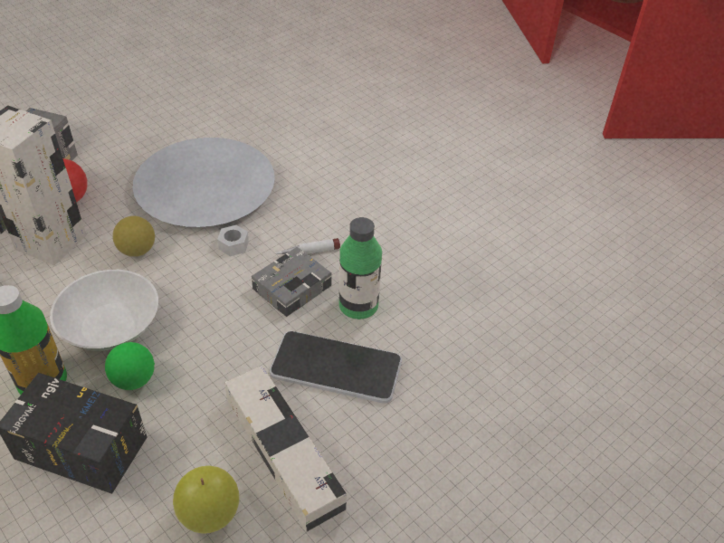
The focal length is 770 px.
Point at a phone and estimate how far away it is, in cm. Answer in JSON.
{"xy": [337, 366], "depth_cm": 95.5}
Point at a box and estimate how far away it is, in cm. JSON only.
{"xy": [36, 188], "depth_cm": 98.7}
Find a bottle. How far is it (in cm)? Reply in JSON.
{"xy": [360, 271], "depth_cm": 95.4}
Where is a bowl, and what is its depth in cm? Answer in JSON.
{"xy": [104, 309], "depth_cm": 101.2}
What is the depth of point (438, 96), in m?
1.391
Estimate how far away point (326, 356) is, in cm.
96.6
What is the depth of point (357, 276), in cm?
96.2
